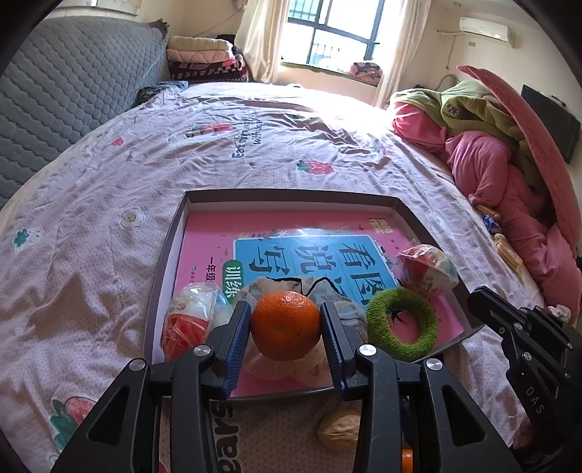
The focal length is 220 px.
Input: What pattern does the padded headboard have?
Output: It has a quilted pattern of stitched lines.
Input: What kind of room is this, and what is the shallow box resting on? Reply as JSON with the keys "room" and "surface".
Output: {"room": "bedroom", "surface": "bed"}
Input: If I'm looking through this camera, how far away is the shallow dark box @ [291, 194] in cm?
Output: The shallow dark box @ [291, 194] sits about 28.3 cm away.
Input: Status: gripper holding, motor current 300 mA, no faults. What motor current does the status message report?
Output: 300 mA
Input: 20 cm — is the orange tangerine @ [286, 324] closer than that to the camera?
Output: yes
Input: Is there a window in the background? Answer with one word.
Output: Yes
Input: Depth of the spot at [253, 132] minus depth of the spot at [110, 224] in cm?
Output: Estimated 25.0 cm.
